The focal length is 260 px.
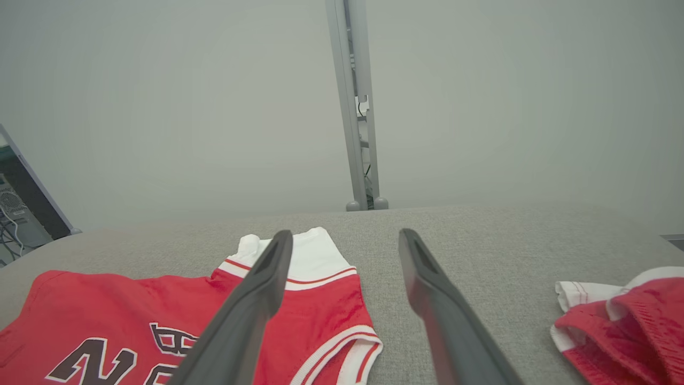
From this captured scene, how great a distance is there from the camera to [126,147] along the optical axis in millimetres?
710

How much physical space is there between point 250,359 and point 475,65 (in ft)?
2.155

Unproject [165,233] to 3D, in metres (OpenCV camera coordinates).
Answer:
(-0.311, 0.033, 0.460)

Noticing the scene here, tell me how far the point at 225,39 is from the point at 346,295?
0.613 metres

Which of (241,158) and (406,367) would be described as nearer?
(406,367)

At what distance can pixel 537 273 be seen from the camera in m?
0.257

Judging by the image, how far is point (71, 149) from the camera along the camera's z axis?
72.4 centimetres

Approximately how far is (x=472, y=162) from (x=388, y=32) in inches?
13.72

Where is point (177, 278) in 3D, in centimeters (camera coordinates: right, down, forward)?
(-19.4, 7.5, 30.7)

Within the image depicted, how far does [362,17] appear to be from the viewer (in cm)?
52.4

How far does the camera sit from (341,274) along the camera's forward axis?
0.269 meters

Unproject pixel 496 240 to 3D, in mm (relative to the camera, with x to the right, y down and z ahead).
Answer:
(184, 31, 312)

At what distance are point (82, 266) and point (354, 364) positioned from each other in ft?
1.493

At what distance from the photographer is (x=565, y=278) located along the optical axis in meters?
0.247

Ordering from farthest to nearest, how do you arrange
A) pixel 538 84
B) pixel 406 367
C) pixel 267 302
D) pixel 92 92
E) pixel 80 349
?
pixel 92 92, pixel 538 84, pixel 80 349, pixel 406 367, pixel 267 302

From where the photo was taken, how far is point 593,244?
28.7cm

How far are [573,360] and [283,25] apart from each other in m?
0.674

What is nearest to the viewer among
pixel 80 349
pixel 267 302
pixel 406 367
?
pixel 267 302

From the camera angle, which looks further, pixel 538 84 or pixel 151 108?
pixel 151 108

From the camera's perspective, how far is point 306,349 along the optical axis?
21.0cm

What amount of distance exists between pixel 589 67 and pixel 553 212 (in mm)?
391

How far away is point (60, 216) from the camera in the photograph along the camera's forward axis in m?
0.835

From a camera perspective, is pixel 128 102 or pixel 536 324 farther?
pixel 128 102
